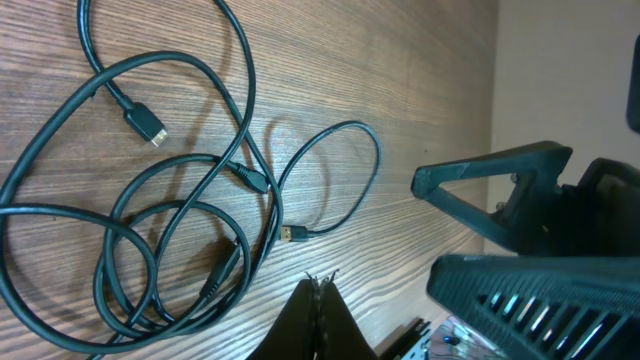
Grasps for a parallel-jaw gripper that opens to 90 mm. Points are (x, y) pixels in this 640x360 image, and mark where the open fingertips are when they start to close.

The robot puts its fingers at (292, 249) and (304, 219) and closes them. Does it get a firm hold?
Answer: Yes

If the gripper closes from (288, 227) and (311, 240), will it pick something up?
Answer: No

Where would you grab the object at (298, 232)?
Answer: [[296, 252], [305, 215]]

